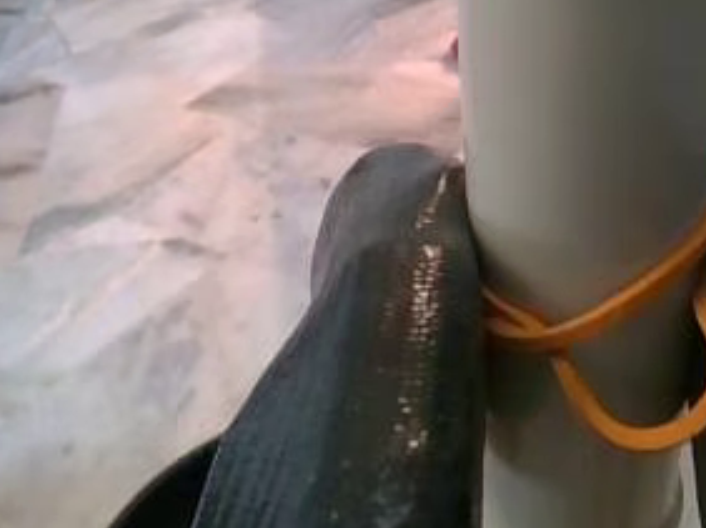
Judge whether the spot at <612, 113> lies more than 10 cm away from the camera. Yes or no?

No.

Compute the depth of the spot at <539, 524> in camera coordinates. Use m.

0.099

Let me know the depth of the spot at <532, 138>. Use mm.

70

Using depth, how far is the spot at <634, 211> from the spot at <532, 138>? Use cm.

0.9

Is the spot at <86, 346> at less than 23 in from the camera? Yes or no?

No.

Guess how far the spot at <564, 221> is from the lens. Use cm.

7.3

